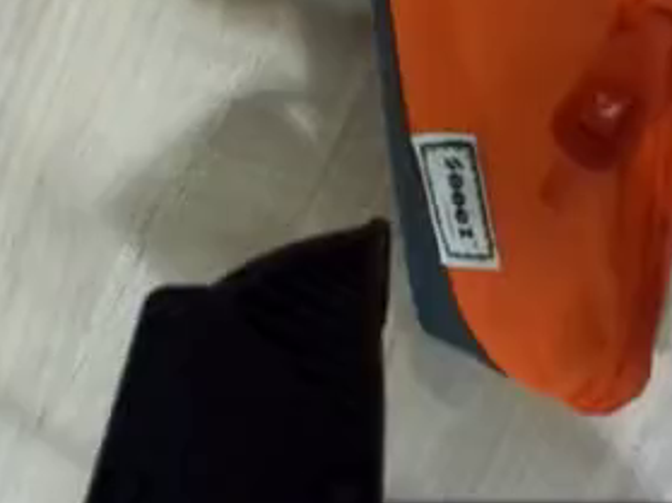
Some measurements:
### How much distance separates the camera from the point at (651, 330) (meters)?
0.215m

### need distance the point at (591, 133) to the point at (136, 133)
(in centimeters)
13.9cm

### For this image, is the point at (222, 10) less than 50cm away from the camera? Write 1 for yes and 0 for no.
1

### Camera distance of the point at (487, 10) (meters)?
0.202m

